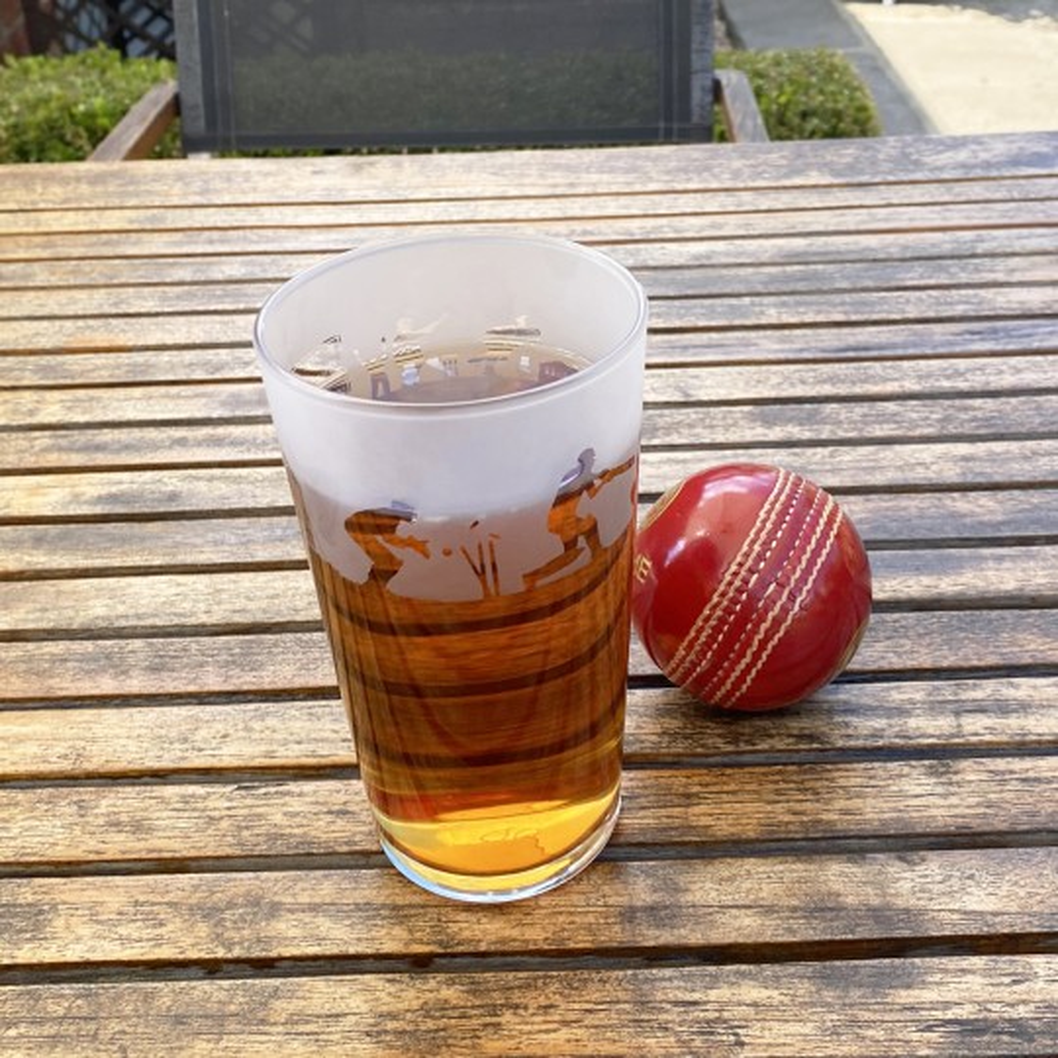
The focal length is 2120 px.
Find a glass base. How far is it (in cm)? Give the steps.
Pixel: (506, 880)
Endpoints: (404, 876), (604, 847)
Size in pixels = sqrt((604 - 404)^2 + (876 - 847)^2) = 202 px
True size ≈ 5.3 cm
Depth = focal length * true size / size in pixels = 2120 * 5.3 / 202 = 55.6 cm
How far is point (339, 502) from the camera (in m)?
0.49
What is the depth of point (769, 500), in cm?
61.0
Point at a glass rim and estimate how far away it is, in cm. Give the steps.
Pixel: (453, 404)
Endpoints: (253, 337), (645, 314)
Size in pixels = sqrt((645 - 253)^2 + (337 - 314)^2) = 393 px
True size ≈ 9.0 cm
Depth = focal length * true size / size in pixels = 2120 * 9.0 / 393 = 48.5 cm
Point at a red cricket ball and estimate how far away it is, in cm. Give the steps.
Pixel: (749, 586)
Endpoints: (700, 473), (800, 698)
Size in pixels = sqrt((800 - 700)^2 + (698 - 473)^2) = 246 px
True size ≈ 7.0 cm
Depth = focal length * true size / size in pixels = 2120 * 7.0 / 246 = 60.3 cm
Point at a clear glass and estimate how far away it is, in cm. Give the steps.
Pixel: (473, 535)
Endpoints: (443, 236), (502, 900)
Size in pixels = sqrt((502 - 443)^2 + (900 - 236)^2) = 667 px
True size ≈ 16.1 cm
Depth = focal length * true size / size in pixels = 2120 * 16.1 / 667 = 51.2 cm
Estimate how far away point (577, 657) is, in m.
0.52
